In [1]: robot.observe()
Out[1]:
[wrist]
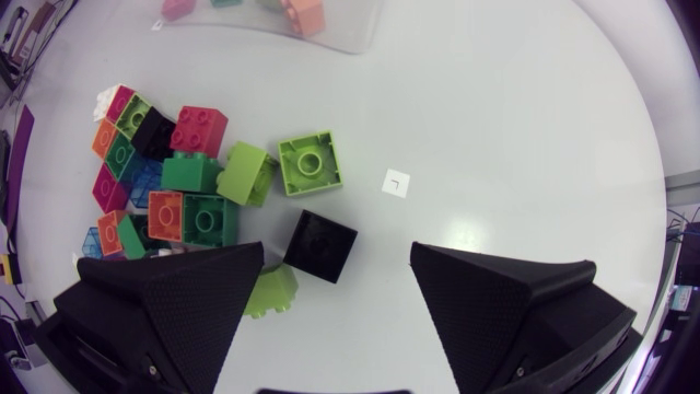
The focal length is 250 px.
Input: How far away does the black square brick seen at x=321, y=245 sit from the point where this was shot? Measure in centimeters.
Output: 13.2cm
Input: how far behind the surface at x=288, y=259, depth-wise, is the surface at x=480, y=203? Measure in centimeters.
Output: 2.6cm
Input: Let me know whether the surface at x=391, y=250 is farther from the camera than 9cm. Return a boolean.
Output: true
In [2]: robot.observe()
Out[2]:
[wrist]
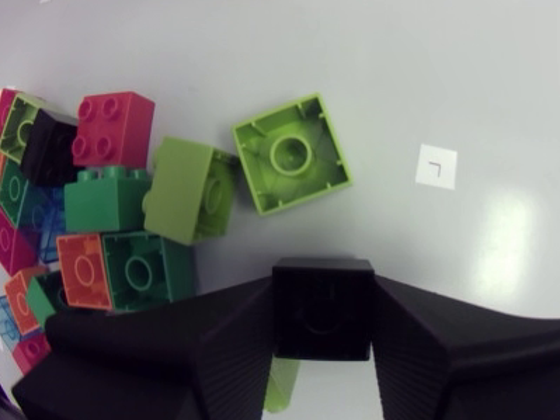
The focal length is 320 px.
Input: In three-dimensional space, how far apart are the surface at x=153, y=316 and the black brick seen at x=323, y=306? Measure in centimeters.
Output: 5.6cm
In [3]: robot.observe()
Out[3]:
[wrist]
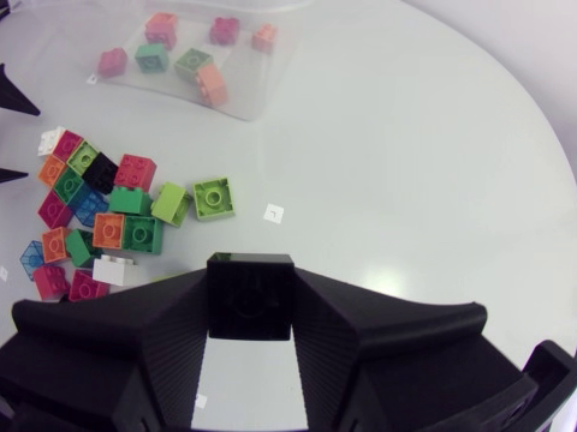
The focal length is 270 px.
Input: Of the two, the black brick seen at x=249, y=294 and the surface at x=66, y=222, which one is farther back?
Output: the surface at x=66, y=222
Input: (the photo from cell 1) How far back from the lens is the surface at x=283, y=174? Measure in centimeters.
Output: 13.3cm
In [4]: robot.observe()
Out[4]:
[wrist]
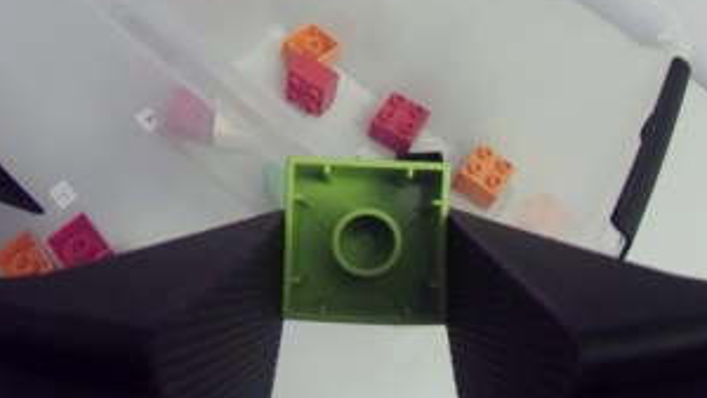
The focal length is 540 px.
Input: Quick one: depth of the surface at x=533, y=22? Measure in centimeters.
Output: 27.9cm
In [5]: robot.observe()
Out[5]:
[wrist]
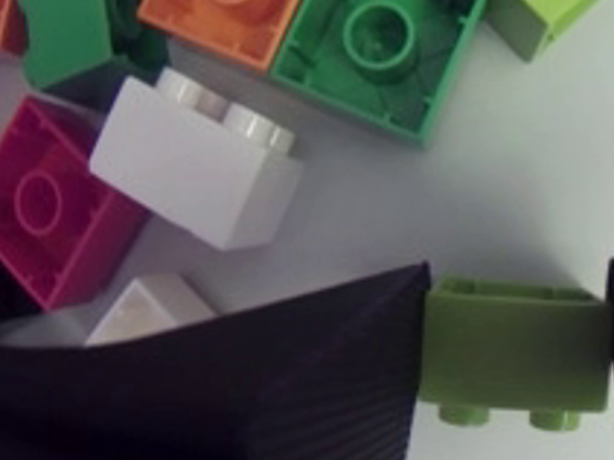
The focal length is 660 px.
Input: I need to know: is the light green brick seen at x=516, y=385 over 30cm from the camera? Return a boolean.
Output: false
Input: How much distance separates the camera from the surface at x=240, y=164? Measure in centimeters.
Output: 11.3cm
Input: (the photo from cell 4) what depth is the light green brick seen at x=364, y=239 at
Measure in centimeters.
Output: 10.7cm
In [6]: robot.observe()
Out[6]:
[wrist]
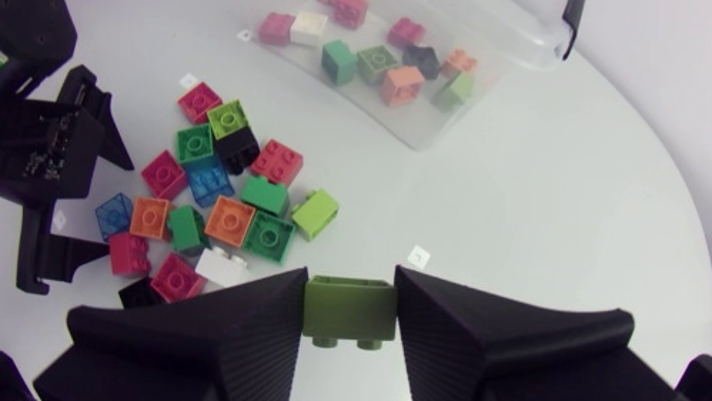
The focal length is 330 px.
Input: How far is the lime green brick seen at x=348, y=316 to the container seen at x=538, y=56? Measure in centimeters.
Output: 13.9cm
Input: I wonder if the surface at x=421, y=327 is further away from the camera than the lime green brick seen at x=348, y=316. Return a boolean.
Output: false
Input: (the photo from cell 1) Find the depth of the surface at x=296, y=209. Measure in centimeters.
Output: 15.4cm
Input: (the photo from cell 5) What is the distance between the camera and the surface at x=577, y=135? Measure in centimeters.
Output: 12.9cm
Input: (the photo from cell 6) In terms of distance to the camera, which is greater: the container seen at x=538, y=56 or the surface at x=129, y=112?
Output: the surface at x=129, y=112
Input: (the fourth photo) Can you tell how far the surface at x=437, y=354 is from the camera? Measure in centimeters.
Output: 32.1cm
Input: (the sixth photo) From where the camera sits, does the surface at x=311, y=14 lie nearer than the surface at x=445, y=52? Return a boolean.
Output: false
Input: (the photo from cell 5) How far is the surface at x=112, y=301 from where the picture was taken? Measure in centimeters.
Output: 15.4cm
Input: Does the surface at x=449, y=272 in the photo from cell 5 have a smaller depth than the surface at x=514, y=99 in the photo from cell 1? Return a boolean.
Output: true
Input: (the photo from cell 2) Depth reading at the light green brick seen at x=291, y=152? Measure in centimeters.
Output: 10.4cm
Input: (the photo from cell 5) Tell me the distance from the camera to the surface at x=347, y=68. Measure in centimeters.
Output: 13.1cm
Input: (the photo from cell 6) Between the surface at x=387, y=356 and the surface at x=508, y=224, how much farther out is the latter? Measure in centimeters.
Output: 5.1cm
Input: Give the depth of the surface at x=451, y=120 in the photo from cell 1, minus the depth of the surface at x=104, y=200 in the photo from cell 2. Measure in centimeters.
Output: 5.7cm
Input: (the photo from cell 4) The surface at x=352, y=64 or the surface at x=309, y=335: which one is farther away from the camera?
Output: the surface at x=352, y=64
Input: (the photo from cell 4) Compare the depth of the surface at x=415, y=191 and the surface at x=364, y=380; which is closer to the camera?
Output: the surface at x=415, y=191
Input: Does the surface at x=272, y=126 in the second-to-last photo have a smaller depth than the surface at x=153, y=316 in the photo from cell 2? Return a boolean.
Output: false
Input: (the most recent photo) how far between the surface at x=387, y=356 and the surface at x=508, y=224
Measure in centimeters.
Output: 16.4cm
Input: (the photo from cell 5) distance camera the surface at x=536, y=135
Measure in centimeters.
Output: 13.1cm
